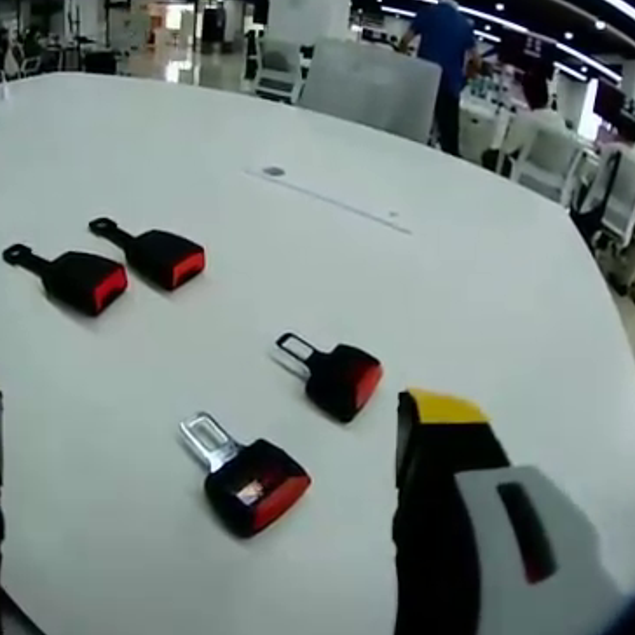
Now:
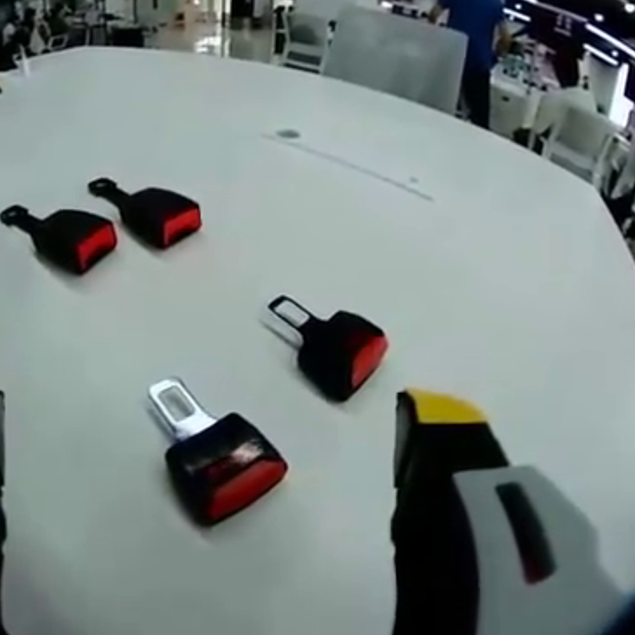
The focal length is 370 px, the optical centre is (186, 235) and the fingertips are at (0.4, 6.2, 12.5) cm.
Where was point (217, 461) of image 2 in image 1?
[252, 481]
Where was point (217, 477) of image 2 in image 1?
[255, 495]
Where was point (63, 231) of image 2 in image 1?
[74, 273]
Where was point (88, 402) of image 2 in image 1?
[120, 437]
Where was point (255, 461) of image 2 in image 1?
[286, 478]
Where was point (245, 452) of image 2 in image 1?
[276, 472]
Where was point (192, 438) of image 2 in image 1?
[227, 464]
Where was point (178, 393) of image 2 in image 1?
[208, 426]
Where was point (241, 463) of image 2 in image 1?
[274, 481]
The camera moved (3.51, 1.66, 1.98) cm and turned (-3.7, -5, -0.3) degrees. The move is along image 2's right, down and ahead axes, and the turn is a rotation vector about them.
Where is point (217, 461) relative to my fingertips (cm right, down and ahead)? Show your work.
Match in image 1: (252, 481)
Lens distortion: too large to triangulate
Estimated depth ≈ 14.8 cm
Right of the camera ≈ 1.4 cm
Down from the camera ≈ 10.5 cm
Offset = (right, down, depth) − fingertips = (1.4, 10.5, 14.8) − (0.4, 6.2, 12.5) = (1.0, 4.3, 2.3) cm
Would closing now pinch that exact spot? no
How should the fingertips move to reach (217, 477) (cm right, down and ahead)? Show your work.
Match in image 1: (255, 495)
Lens distortion: too large to triangulate
Estimated depth ≈ 14.1 cm
Right of the camera ≈ 1.4 cm
Down from the camera ≈ 11.0 cm
Offset = (right, down, depth) − fingertips = (1.4, 11.0, 14.1) − (0.4, 6.2, 12.5) = (1.0, 4.8, 1.6) cm
Would closing now pinch that exact spot? no
